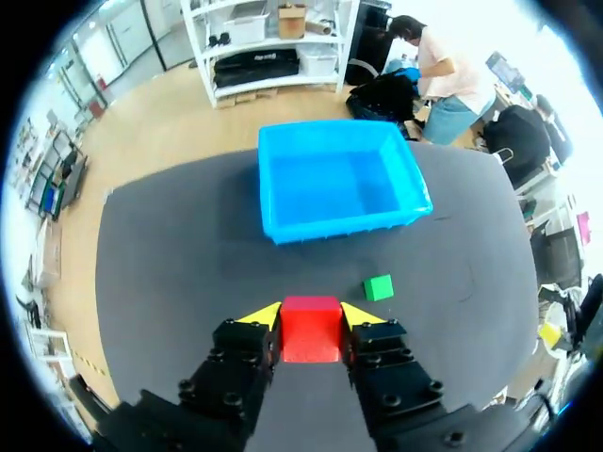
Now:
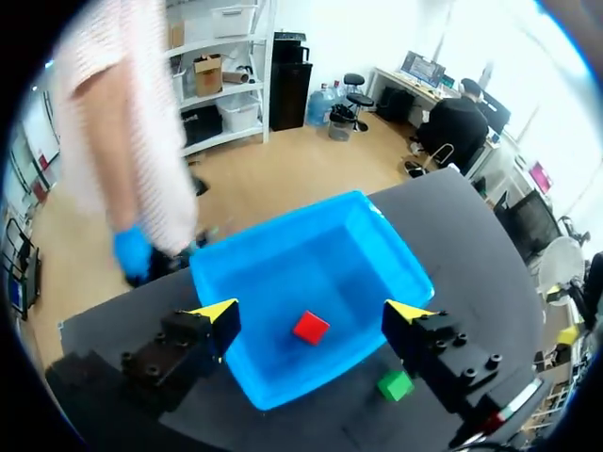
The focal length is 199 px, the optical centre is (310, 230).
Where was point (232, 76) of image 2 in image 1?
[315, 27]
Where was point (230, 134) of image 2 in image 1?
[305, 77]
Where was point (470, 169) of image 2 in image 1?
[523, 184]
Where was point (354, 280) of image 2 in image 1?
[375, 190]
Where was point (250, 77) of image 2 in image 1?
[332, 31]
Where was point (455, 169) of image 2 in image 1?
[498, 159]
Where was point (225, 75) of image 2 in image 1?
[308, 25]
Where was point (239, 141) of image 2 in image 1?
[313, 86]
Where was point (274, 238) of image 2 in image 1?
[323, 137]
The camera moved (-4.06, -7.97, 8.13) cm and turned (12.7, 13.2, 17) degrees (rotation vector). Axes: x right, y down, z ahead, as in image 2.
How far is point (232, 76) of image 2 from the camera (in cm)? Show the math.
Same point in image 1: (315, 27)
Lens distortion: too large to triangulate
Estimated depth ≈ 101.5 cm
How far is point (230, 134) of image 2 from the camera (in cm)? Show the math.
Same point in image 1: (305, 77)
Lens distortion: too large to triangulate
Estimated depth ≈ 134.3 cm
